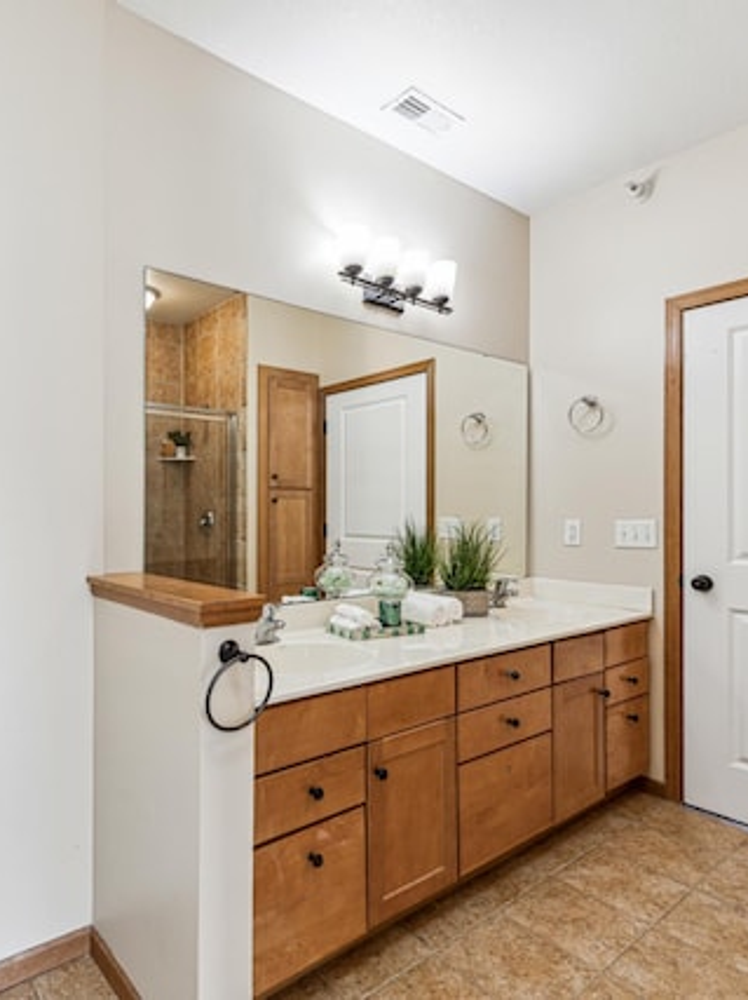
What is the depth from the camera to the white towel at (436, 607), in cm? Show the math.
Edge pixels: (402, 607), (463, 612)
True size across the view ≈ 23.2 cm
Size in pixels = √((463 − 402)² + (612 − 607)²) = 61 px
Focal length ≈ 640 px
Depth = focal length × true size ÷ size in pixels = 640 × 23.2 ÷ 61 = 243.4 cm
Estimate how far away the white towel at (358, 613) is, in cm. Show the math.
Edge pixels: (334, 607), (377, 623)
True size across the view ≈ 15.8 cm
Size in pixels = √((377 − 334)² + (623 − 607)²) = 46 px
Depth = focal length × true size ÷ size in pixels = 640 × 15.8 ÷ 46 = 219.8 cm
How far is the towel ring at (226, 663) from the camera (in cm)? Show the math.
Edge pixels: (231, 638), (231, 733)
True size across the view ≈ 19.1 cm
Size in pixels = 733 − 638 = 95 px
Depth = focal length × true size ÷ size in pixels = 640 × 19.1 ÷ 95 = 128.7 cm
